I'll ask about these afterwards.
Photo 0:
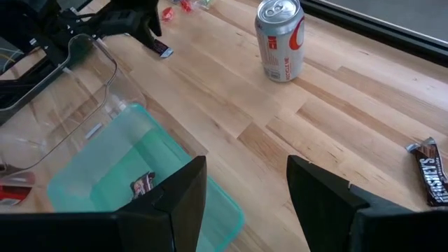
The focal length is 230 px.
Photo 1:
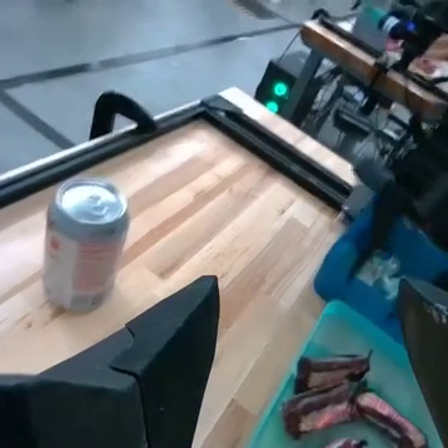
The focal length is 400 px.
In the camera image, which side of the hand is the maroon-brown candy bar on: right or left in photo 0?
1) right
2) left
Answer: 1
